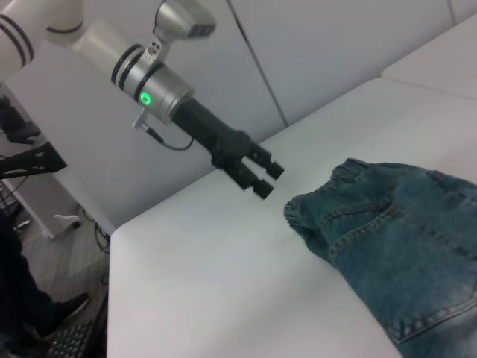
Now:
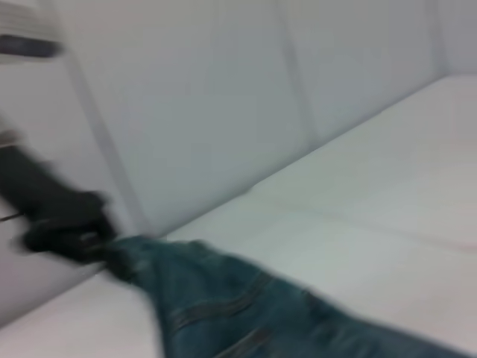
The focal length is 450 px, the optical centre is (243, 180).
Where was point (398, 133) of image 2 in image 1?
out of view
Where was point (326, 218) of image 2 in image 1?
[464, 92]
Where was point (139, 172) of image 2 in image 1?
[279, 54]
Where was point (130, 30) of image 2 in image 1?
out of view
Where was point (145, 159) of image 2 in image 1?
[284, 40]
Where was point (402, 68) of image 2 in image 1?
out of view
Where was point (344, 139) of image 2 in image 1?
out of view
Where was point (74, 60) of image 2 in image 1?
out of view
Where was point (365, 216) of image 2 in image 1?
out of view
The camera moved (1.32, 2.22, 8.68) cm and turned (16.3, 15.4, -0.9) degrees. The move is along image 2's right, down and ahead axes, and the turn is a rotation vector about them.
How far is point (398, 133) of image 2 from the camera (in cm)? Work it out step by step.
Same point in image 1: out of view, so can't triangulate
Depth by eye ≈ 84.5 cm
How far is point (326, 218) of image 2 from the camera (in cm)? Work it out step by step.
Same point in image 1: (464, 92)
Lens distortion: small
Without the rotation = (464, 92) rotated by (-16.3, -15.4, 0.9) degrees = (326, 226)
Disparity in y = 226 − 218 = 8 px, too small to triangulate
Depth by eye ≈ 65.1 cm
